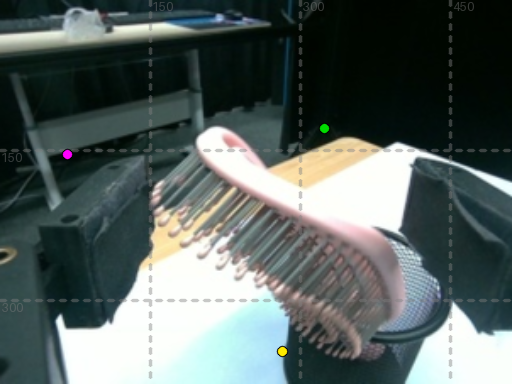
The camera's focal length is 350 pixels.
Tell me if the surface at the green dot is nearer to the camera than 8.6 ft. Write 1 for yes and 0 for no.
1
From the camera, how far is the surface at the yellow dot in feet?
Roughly 0.9 ft
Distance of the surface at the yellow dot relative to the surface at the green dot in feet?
Roughly 4.4 ft
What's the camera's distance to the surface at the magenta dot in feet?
Roughly 6.2 ft
